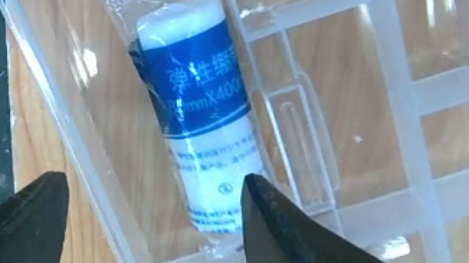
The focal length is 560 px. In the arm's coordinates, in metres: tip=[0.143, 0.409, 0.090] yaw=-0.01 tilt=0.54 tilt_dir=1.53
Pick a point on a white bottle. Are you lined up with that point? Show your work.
White bottle: at (186, 63)
Spot straight below the gripper: (155, 123)
Error right in the image: about 0.010 m
Error up in the image: about 0.023 m
Image right, in the arm's axes = (cos(yaw), sin(yaw)) = (cos(-0.01), sin(-0.01)) = (1.000, -0.010)
Image up, in the arm's axes = (-sin(yaw), cos(yaw)) = (0.010, 1.000)
Move = error right * image right + error up * image up = 0.010 * (1.000, -0.010) + 0.023 * (0.010, 1.000) = (0.010, 0.023) m
Goal = tip + move = (0.143, 0.409) + (0.010, 0.023) = (0.153, 0.432) m
Distance to move = sqrt(0.010^2 + 0.023^2) = 0.025 m
Lined up (within 0.02 m)? 0.025 >= 0.02, so no
